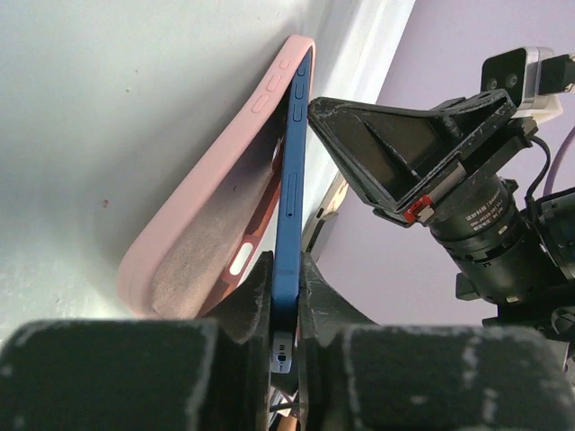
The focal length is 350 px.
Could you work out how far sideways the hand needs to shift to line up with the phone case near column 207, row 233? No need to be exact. left 0.03 m
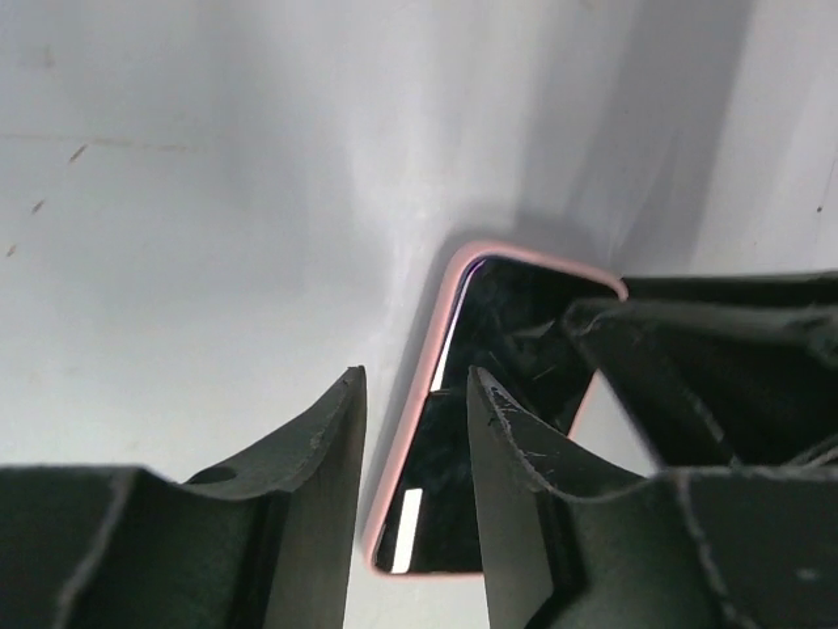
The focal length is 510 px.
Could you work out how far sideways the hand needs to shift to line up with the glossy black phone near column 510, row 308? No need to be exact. right 0.03 m
